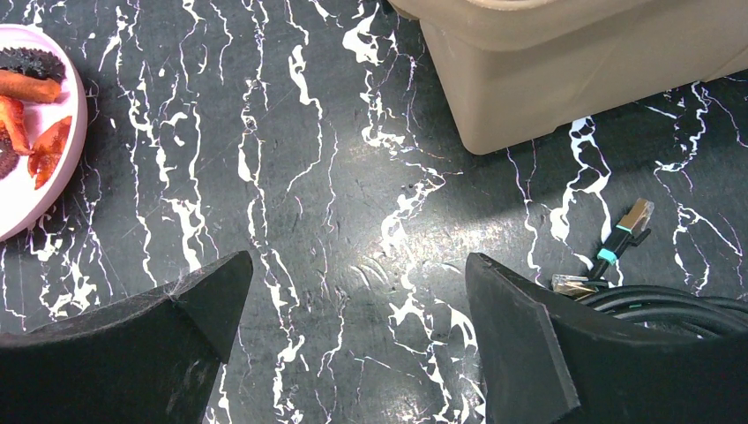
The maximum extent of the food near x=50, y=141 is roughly 53 millimetres.
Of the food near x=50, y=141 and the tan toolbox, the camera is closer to the tan toolbox.
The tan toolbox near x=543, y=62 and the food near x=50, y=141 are 360 millimetres apart.
